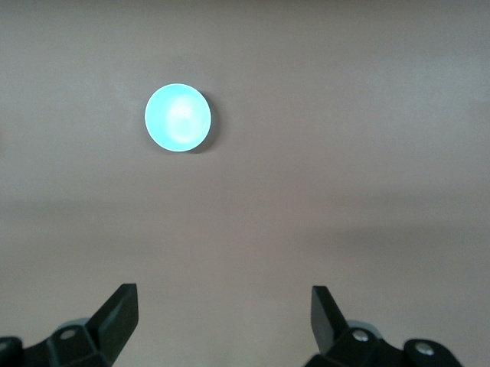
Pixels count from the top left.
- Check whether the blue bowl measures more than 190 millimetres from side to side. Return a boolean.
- false
